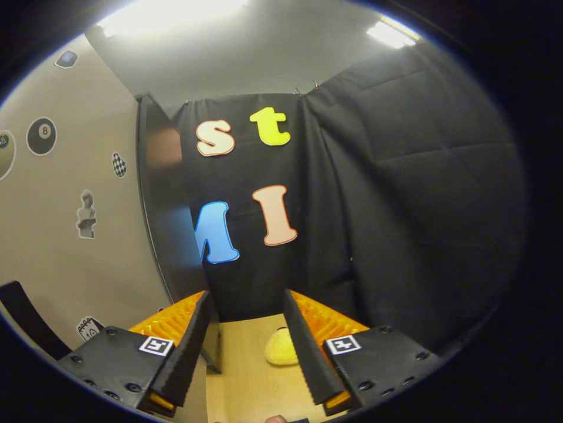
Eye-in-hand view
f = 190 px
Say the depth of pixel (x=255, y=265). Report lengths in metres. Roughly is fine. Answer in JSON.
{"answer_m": 0.82}
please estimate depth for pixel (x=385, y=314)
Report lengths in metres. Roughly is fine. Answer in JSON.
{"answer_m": 0.59}
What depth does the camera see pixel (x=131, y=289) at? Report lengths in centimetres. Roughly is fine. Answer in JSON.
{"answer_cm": 18}
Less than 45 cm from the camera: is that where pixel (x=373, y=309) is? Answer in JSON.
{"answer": false}
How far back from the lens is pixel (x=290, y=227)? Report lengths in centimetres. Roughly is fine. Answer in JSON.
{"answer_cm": 89}
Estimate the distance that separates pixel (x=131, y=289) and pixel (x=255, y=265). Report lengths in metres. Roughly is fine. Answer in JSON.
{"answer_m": 0.66}
